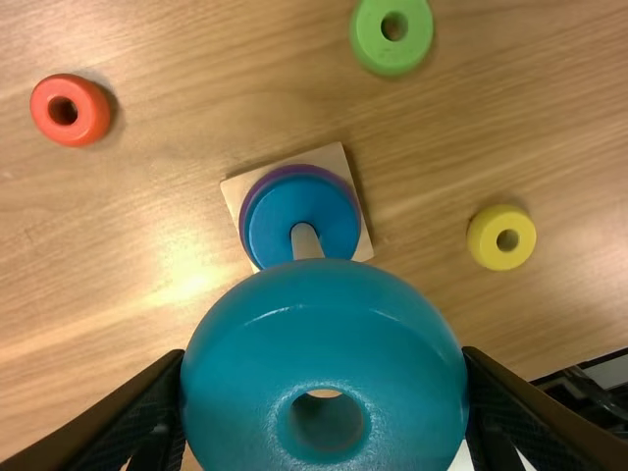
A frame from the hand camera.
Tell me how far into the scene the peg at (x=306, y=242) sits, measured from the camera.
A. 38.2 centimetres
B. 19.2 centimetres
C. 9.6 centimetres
B. 19.2 centimetres
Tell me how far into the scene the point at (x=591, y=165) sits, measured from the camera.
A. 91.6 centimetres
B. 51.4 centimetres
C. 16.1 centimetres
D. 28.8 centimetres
D. 28.8 centimetres
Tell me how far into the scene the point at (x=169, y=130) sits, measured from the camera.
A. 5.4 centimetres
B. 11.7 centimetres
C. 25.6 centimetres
C. 25.6 centimetres
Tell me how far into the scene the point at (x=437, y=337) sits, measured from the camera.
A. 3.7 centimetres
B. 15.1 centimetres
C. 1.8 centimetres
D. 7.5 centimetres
D. 7.5 centimetres
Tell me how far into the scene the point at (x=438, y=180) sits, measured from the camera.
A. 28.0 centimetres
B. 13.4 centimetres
A. 28.0 centimetres
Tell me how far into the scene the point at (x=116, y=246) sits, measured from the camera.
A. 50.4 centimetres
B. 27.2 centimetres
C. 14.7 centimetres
B. 27.2 centimetres
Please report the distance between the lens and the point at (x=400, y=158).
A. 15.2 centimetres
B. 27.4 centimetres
B. 27.4 centimetres
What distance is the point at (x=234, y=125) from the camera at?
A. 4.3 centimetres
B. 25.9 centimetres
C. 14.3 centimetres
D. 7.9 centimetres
B. 25.9 centimetres
